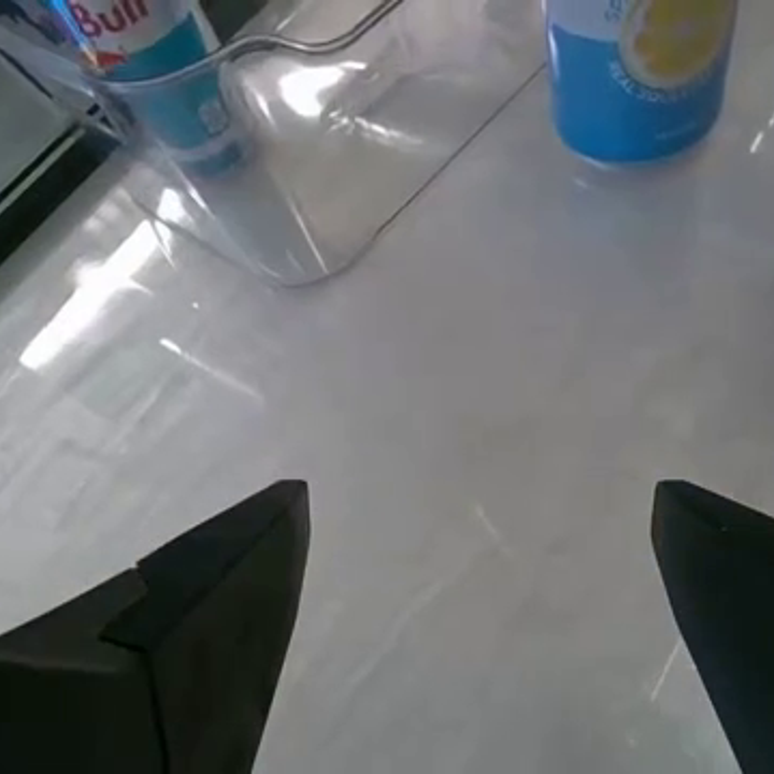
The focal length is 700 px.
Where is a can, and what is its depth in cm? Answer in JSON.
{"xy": [635, 50], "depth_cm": 22.5}
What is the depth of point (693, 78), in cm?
23.8
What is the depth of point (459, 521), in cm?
21.9
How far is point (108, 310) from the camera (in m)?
0.301
